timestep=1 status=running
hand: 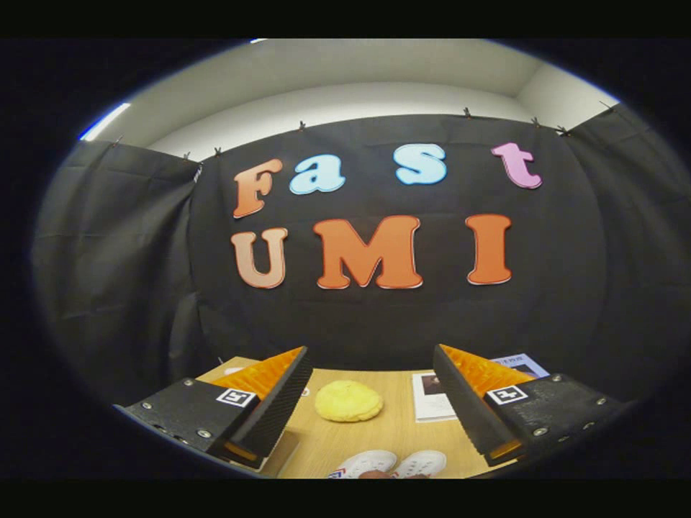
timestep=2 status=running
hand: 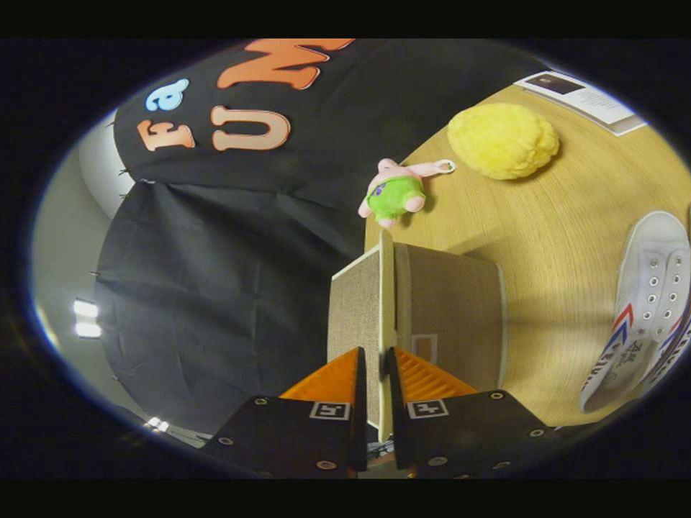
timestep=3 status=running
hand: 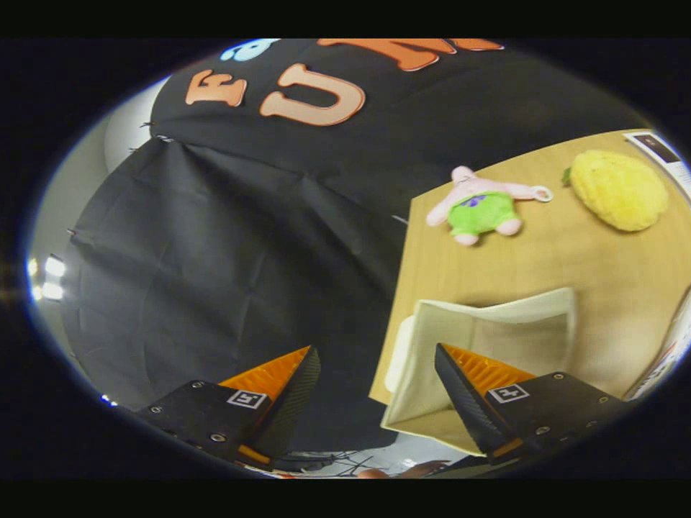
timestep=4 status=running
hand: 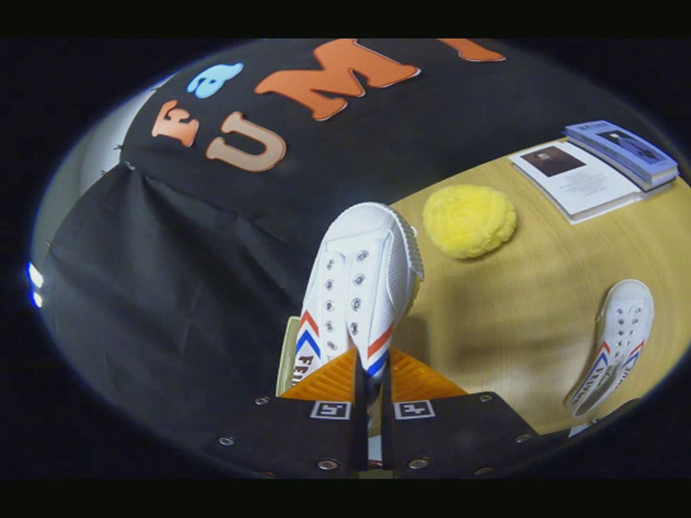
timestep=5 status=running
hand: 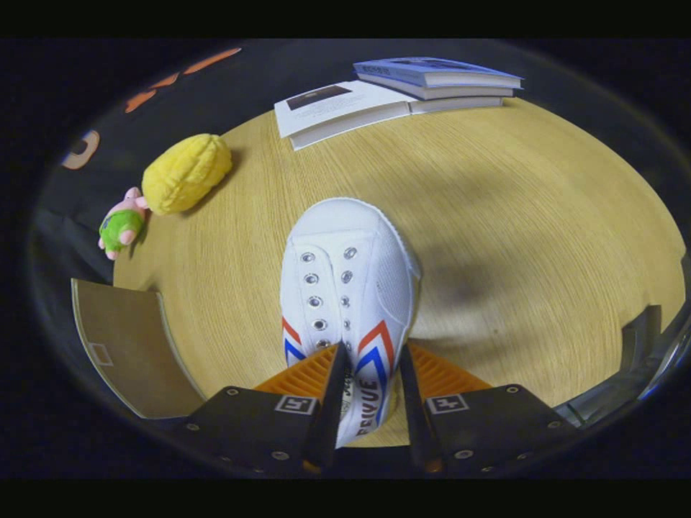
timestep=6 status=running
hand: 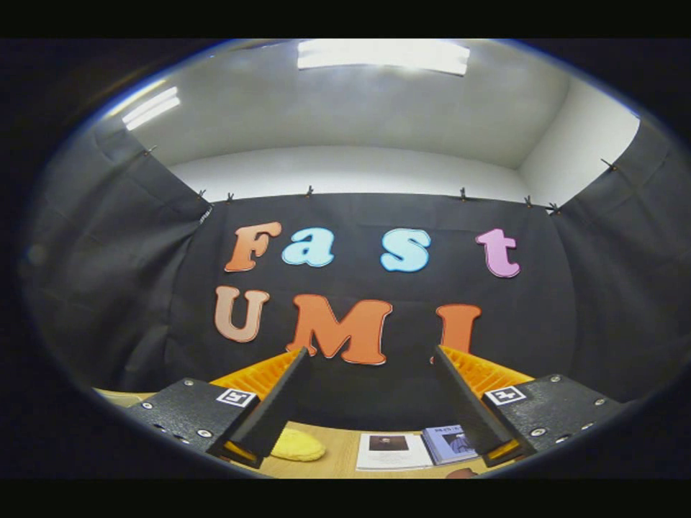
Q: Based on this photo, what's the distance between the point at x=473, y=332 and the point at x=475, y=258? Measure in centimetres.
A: Roughly 20.9 cm in a straight line.
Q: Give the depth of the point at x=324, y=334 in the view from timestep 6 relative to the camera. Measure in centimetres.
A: Around 56.2 cm.
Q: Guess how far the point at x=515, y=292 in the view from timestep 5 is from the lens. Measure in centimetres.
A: 13.2 cm or so.
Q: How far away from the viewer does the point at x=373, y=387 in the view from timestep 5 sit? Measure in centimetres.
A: The camera is 11.4 cm from the point at x=373, y=387 in the view from timestep 5.
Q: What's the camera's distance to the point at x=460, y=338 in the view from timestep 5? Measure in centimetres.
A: Around 13.4 cm.
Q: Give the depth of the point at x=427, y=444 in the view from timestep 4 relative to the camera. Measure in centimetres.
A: The depth is 5.0 cm.
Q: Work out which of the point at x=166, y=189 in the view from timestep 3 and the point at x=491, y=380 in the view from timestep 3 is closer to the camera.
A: It looks like the point at x=491, y=380 in the view from timestep 3 is nearer.
